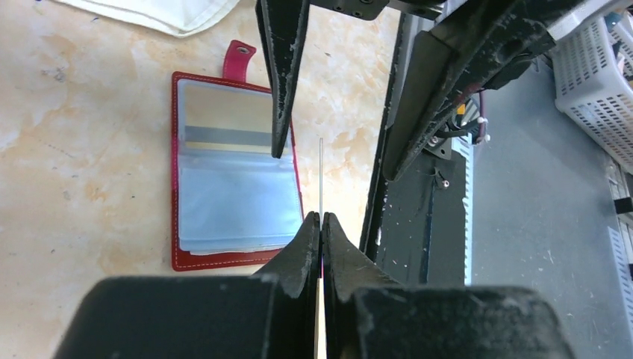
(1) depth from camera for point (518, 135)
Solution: About 51.0 cm from the camera.
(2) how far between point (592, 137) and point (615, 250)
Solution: About 23.8 cm.
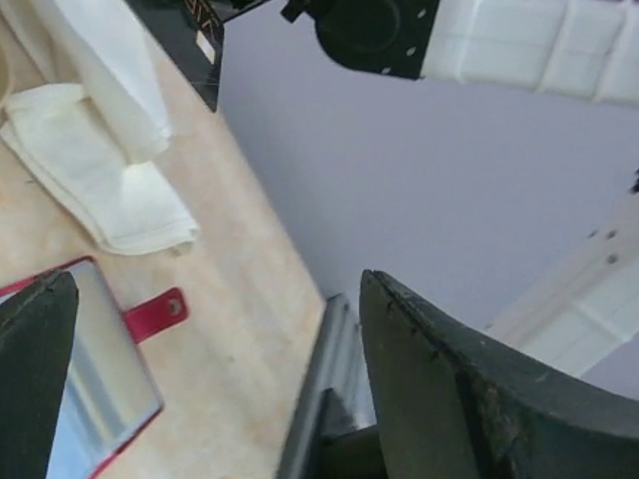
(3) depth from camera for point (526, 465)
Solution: About 7.2 cm from the camera.
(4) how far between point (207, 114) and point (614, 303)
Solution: About 42.9 cm.
